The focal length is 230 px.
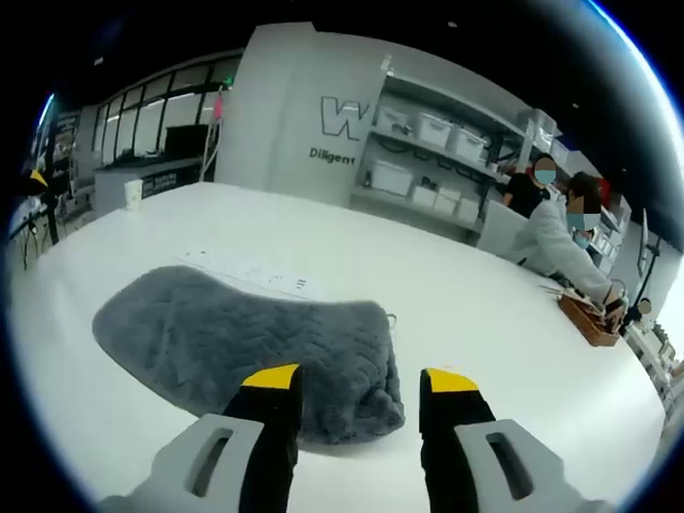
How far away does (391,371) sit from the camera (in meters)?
0.208

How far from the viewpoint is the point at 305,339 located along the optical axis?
0.213 meters

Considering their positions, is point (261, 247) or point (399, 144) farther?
point (399, 144)

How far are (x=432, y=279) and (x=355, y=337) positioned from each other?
33.8cm

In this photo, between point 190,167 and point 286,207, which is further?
point 190,167

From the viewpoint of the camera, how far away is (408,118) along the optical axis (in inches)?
65.71

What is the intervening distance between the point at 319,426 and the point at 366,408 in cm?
4.1

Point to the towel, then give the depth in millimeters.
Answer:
[235,331], 202 millimeters

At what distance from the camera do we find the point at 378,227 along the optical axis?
773 mm

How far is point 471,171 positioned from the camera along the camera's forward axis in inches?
88.58

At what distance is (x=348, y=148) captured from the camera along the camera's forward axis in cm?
223.8

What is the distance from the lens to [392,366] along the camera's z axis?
0.215 meters

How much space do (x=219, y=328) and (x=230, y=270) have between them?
0.166 metres

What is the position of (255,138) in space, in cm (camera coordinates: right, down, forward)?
(-108.9, -140.7, 202.0)

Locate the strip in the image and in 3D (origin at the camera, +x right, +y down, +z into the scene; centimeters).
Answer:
(245,273), at (-18.2, 1.1, 34.3)

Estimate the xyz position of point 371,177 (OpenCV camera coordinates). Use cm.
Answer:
(15.9, -85.2, 206.0)

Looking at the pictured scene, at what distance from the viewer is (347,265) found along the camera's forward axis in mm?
458

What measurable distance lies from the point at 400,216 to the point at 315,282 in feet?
7.548

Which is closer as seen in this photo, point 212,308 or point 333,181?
point 212,308
